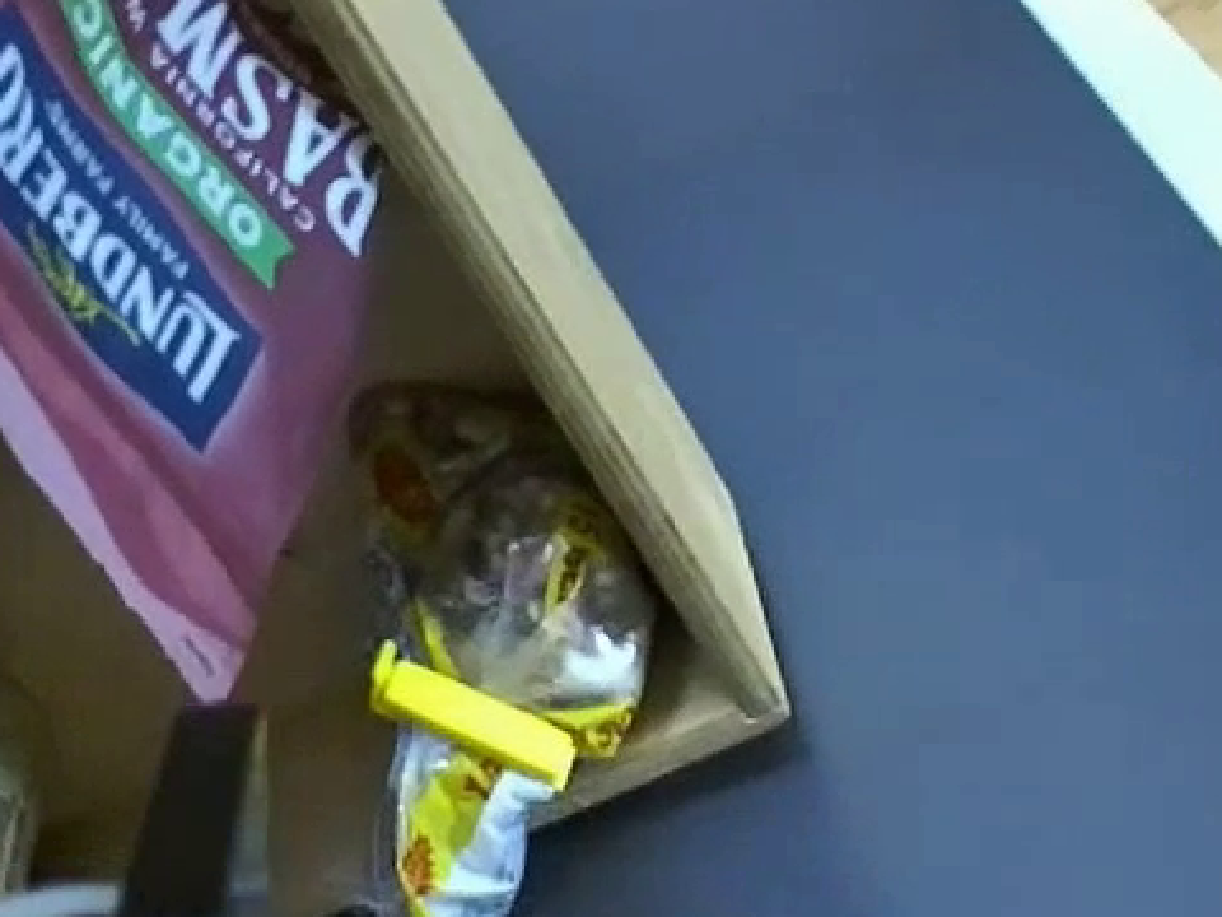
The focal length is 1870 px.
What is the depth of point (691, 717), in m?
0.517
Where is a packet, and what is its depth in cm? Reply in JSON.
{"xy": [21, 118], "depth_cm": 33.5}
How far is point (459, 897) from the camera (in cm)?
49.2
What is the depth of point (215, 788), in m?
0.140
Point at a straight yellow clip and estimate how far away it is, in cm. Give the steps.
Position in the image: (418, 696)
Edge pixels: (371, 672), (568, 768)
Apparent size = sqrt((568 - 371)^2 + (768 - 672)^2) = 219 px
Physical size: about 5.8 cm
Depth = focal length * physical size / apparent size = 1870 * 5.8 / 219 = 49.5 cm
